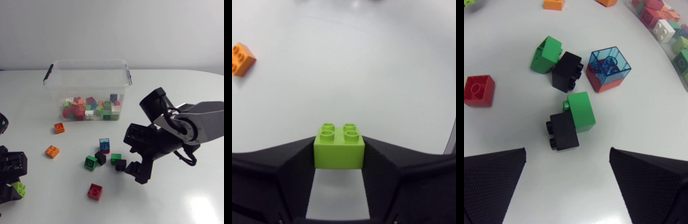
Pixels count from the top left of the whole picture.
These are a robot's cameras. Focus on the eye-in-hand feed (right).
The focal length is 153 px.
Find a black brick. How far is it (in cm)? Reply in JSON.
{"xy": [566, 70], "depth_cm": 14.7}
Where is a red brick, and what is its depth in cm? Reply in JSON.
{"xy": [476, 90], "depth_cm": 15.2}
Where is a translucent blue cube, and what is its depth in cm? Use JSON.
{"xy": [609, 67], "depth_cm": 14.4}
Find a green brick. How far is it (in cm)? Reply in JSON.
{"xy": [547, 54], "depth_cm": 15.0}
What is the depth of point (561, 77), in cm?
14.7
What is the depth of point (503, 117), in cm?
16.0
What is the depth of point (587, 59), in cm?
19.0
